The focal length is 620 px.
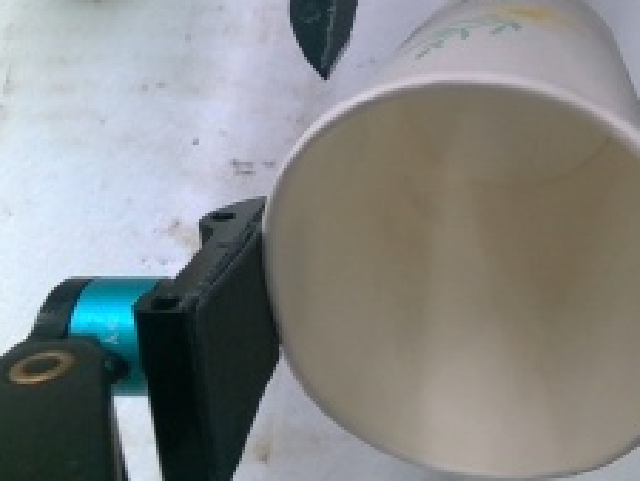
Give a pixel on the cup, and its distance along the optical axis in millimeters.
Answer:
(496, 246), 130 millimeters

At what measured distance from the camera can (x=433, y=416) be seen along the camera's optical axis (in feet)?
0.335

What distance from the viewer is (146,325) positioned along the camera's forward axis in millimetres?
76

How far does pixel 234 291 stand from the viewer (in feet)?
0.282

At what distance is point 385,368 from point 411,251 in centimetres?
2.8

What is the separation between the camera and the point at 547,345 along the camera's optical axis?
10.6cm

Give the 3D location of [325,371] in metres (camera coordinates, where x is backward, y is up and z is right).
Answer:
(-0.100, -0.021, 0.001)

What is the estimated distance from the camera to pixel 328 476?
0.667 feet

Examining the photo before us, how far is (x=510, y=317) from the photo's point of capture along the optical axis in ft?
0.379

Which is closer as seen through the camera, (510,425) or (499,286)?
(510,425)

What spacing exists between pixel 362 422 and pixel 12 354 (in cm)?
5.0

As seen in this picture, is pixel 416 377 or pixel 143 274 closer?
pixel 416 377

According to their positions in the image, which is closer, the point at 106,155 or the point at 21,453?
the point at 21,453

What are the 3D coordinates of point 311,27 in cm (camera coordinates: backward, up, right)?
(-11.2, 3.8, -0.1)

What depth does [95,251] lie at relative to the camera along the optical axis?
236mm

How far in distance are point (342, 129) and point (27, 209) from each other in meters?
0.188

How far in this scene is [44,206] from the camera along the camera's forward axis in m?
0.244

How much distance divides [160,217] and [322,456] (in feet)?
0.333
